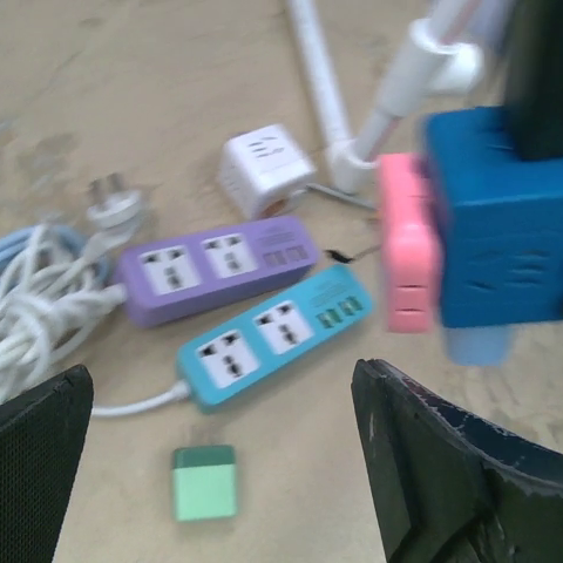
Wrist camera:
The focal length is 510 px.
If a card slides sideways across the lens and the pink plug is still visible after the purple power strip at (185, 275) is hidden, which side did the card come from, right or left? left
In the camera image, which way should you move to go from the purple power strip at (185, 275) toward the pink plug, right or left? right
Rotate the picture 90 degrees clockwise. Does the blue cube socket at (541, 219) end up above or below the cyan power strip at (233, 357)? below
Poking the cyan power strip at (233, 357) so it drifts away from the blue cube socket: left or right side, as the camera sees it? right
In standard image coordinates, where y grows downward, which of the blue cube socket or the cyan power strip at (233, 357) has the smaller y value? the blue cube socket
Suppose you set the purple power strip at (185, 275) and the pink plug one over the other. Which one could be fully concealed beneath the other, the purple power strip at (185, 275) or the pink plug? the pink plug
